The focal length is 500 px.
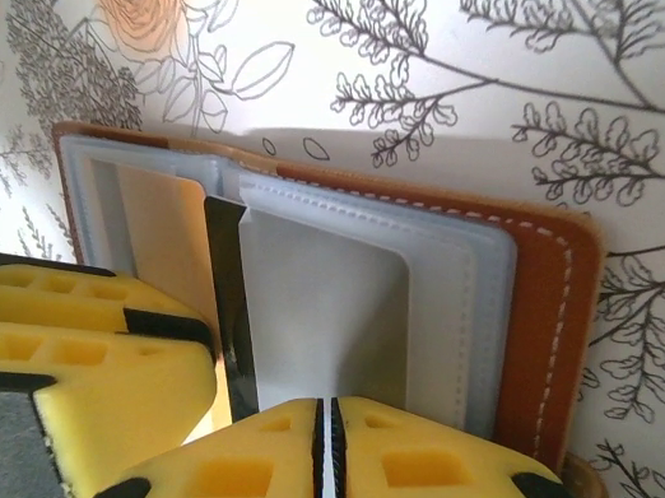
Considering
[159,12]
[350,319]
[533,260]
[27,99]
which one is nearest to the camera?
[533,260]

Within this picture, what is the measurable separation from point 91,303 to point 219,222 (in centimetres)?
4.4

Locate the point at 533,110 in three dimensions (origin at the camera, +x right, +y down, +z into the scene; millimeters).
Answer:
(29, -20, 71)

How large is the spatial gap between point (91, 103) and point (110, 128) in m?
0.012

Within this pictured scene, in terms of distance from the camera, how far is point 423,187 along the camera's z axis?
0.086 m

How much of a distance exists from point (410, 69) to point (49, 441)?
9.0 cm

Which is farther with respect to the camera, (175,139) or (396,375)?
(175,139)

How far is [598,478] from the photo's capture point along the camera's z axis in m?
0.083

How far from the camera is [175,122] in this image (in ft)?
0.413

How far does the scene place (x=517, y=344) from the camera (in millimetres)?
76

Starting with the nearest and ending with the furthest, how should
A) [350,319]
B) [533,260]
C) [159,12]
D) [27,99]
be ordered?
[533,260], [350,319], [159,12], [27,99]

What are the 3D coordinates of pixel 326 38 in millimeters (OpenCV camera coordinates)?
(-1, -38, 89)

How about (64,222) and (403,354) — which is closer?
(403,354)

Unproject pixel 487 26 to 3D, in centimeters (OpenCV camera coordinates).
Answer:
(2.3, -3.3, 7.1)

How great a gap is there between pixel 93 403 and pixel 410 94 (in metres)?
0.080

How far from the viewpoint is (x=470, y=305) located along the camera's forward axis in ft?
0.248

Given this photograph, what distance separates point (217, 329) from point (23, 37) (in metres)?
0.129

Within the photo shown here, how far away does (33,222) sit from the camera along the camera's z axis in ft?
0.692

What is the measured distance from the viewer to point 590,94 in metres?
0.066

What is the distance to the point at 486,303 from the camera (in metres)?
0.074

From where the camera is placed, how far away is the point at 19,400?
85 mm

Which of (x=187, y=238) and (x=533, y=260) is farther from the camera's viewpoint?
(x=187, y=238)

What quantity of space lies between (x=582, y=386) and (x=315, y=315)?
0.047 meters
